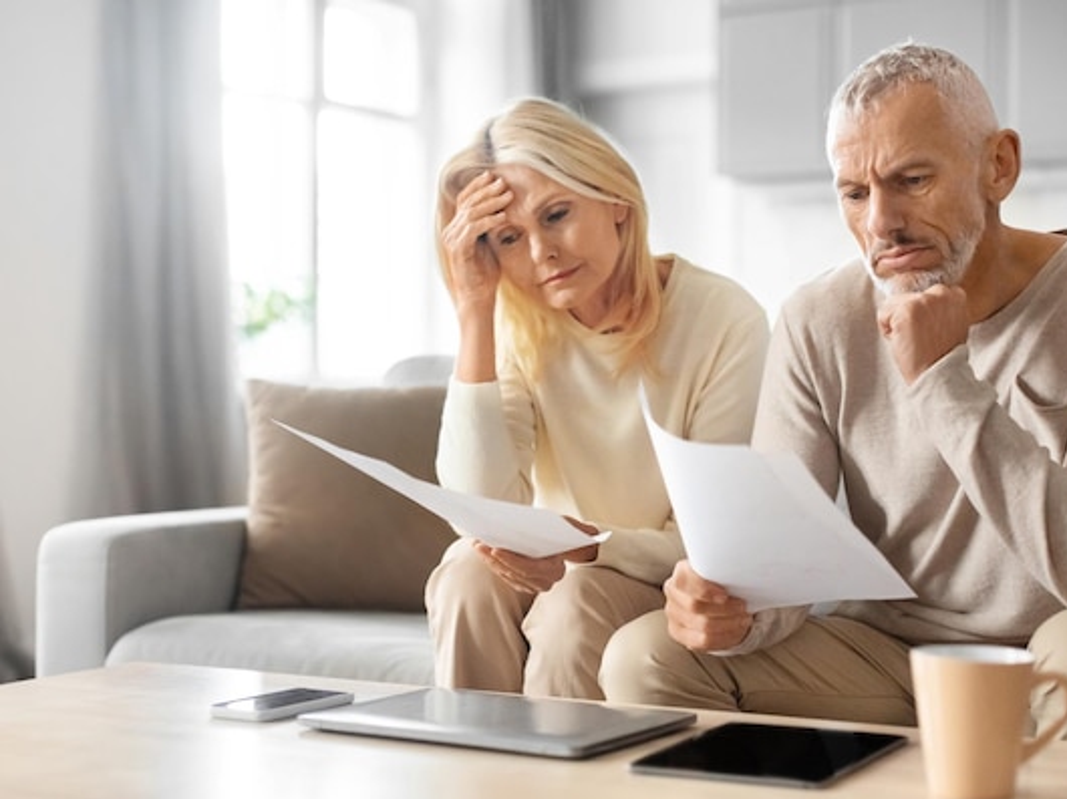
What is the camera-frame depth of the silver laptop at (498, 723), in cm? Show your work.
Edge pixels: (301, 721), (694, 716)
Actual span parallel to the image plane ≈ 32.4 cm
Apparent span = √((694 - 301)² + (721 - 716)²) = 393 px
Focal length ≈ 1630 px
Depth = focal length · actual span / apparent span = 1630 · 32.4 / 393 = 134.4 cm
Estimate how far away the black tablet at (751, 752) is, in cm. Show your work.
Edge pixels: (630, 767), (906, 738)
Actual span parallel to the image plane ≈ 20.6 cm
Apparent span = √((906 - 630)² + (767 - 738)²) = 278 px
Depth = focal length · actual span / apparent span = 1630 · 20.6 / 278 = 120.8 cm
